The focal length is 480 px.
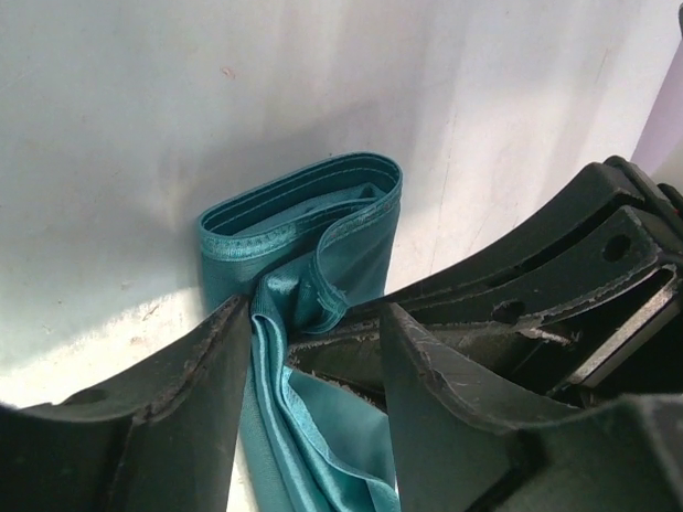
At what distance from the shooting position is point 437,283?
16.3 cm

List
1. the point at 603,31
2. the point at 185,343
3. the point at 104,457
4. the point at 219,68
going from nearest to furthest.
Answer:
the point at 104,457, the point at 185,343, the point at 219,68, the point at 603,31

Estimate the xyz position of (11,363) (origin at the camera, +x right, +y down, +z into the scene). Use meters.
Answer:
(-0.083, 0.027, 0.114)

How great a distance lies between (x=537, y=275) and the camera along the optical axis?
0.14 metres

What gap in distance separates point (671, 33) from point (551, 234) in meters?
0.48

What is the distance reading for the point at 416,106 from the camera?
0.666ft

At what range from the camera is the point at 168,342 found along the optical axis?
5.91 inches

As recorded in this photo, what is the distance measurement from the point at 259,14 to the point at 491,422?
119mm

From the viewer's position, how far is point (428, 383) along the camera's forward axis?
3.39 inches

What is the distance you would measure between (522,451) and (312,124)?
5.22 inches

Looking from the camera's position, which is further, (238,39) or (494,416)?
(238,39)

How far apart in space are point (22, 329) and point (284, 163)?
89mm

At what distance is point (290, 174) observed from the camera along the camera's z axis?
0.523ft

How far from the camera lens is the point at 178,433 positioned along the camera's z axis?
0.239 ft

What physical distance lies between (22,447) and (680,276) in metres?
0.13

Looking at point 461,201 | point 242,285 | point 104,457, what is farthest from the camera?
point 461,201

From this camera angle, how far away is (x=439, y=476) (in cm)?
7.9

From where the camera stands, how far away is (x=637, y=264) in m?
0.12

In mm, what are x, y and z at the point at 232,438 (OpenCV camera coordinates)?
(-27, 45, 116)

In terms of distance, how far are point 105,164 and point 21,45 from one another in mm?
30

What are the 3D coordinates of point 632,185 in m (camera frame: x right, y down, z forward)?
(0.085, -0.021, 0.142)

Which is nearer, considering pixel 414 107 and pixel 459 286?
pixel 459 286

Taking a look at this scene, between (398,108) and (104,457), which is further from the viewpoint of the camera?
(398,108)
